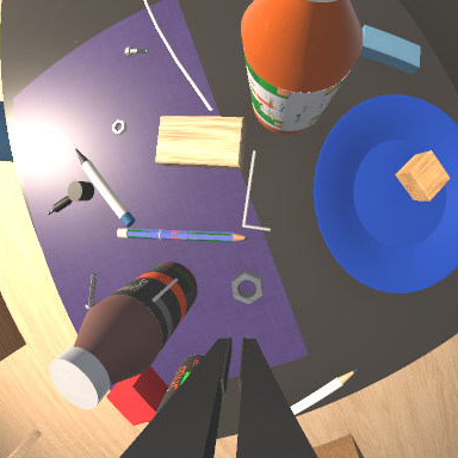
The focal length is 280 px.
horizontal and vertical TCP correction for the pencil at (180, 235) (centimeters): left: 6, up: 3
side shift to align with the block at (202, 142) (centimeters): left: 3
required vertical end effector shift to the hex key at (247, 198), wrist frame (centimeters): up: 7
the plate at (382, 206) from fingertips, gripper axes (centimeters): right: 13, up: 6, forward: 12
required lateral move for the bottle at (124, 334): left
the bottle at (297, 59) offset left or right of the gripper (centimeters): right: 3
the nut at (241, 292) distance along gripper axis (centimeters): 12
